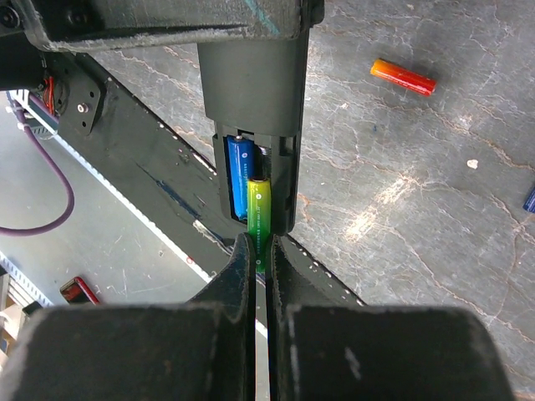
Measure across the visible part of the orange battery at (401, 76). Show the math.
True size ≈ 4.2 cm
Opposite edges: (373, 65), (433, 89)
Size in pixels = √((433 − 373)² + (89 − 65)²) = 65 px
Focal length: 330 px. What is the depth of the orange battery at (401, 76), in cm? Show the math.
Depth = focal length × true size ÷ size in pixels = 330 × 4.2 ÷ 65 = 21.3 cm
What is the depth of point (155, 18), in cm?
10.0
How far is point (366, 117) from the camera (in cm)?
24.3
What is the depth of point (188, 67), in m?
0.29
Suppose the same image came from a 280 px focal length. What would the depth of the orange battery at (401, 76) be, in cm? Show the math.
Depth = focal length × true size ÷ size in pixels = 280 × 4.2 ÷ 65 = 18.1 cm
